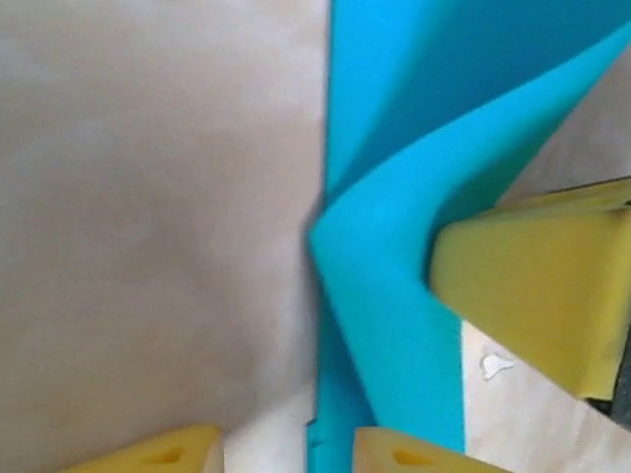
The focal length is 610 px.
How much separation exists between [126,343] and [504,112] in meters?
0.077

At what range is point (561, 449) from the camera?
19.6 centimetres

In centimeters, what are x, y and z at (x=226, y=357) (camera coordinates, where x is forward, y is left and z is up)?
(9.4, 1.4, -1.9)

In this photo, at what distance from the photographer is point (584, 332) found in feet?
0.330

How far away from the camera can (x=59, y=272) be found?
73mm

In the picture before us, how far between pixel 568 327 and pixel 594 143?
8.9cm

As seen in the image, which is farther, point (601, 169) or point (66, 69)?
point (601, 169)

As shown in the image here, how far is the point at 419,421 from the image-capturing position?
0.419 feet

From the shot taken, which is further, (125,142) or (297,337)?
(297,337)

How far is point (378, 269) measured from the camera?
0.370 feet

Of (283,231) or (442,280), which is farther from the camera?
(442,280)

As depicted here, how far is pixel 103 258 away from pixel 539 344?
0.074 meters

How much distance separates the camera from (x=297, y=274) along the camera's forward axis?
0.101 m

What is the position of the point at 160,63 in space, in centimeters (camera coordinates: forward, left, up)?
(7.8, 2.0, 2.3)

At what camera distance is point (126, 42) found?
0.243ft

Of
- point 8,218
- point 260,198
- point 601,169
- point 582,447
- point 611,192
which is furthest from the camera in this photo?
point 582,447

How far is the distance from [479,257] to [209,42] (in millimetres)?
64

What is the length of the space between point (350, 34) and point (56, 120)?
50mm

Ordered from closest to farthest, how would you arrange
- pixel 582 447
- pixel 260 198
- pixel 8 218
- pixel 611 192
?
pixel 8 218
pixel 260 198
pixel 611 192
pixel 582 447

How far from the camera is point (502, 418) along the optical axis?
0.536 ft

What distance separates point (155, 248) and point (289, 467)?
5.1cm

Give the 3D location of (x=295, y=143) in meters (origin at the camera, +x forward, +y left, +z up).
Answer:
(0.096, 0.003, 0.015)

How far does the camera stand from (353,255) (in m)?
0.107
